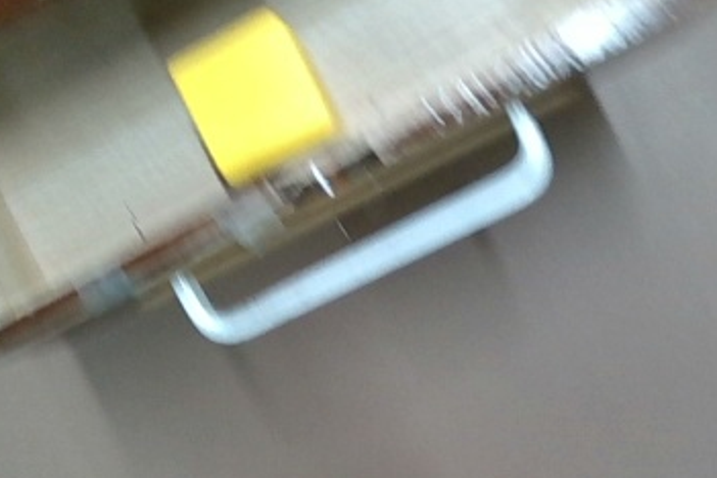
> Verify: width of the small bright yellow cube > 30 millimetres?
yes
